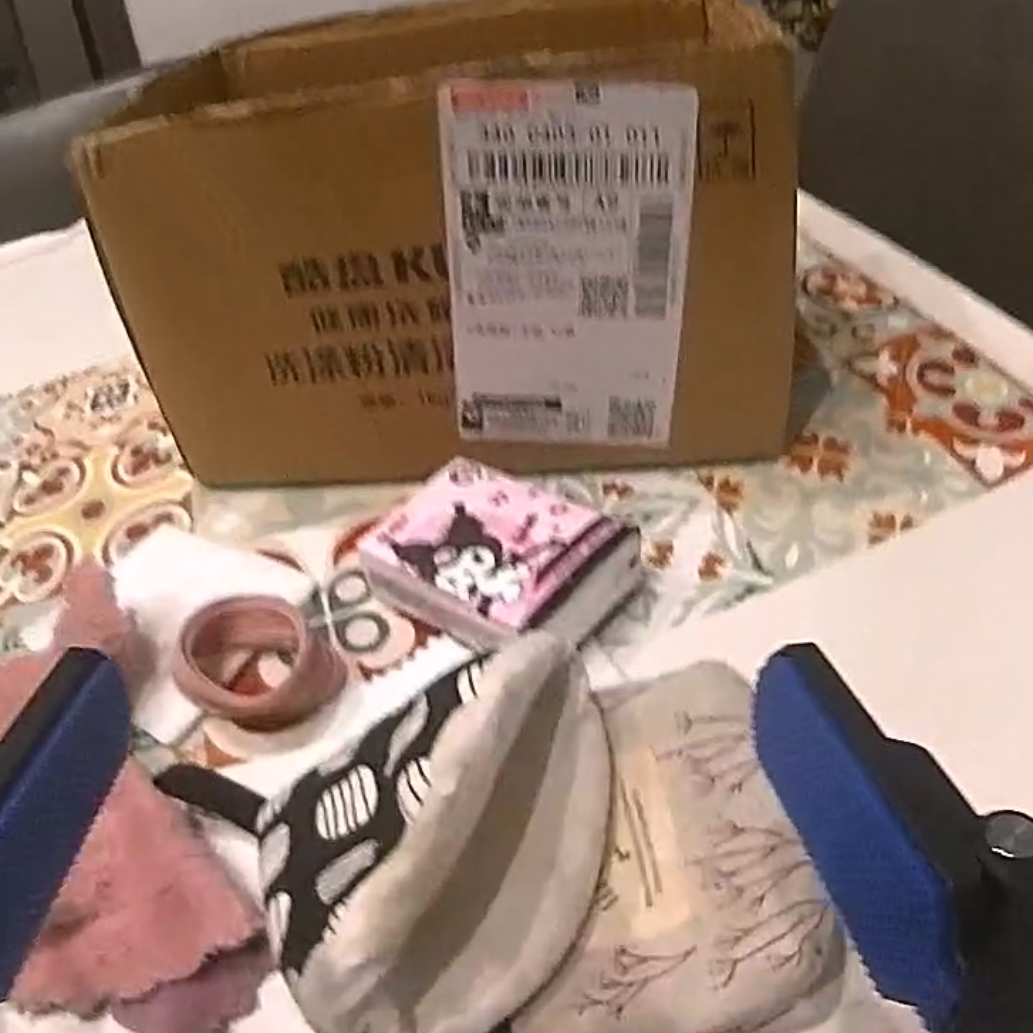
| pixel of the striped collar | Not visible |
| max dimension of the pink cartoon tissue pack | 7.9 centimeters |
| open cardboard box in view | Yes |
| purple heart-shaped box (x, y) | No purple heart-shaped box in view |
